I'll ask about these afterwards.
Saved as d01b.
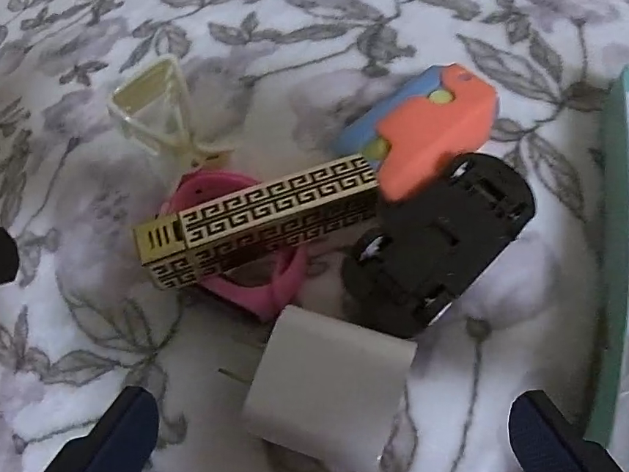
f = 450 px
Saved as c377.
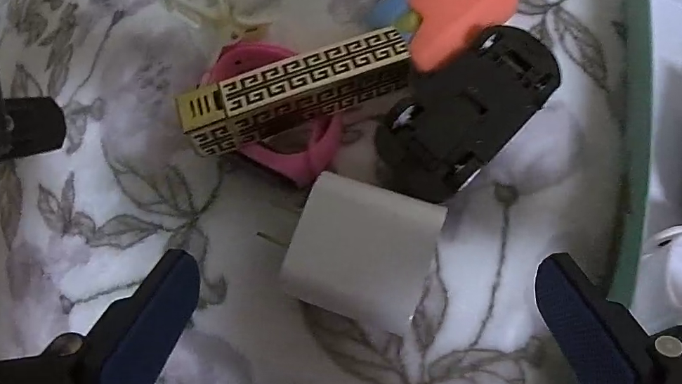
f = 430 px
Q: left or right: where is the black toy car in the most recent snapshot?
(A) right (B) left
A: A
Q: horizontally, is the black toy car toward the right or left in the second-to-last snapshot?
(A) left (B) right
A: B
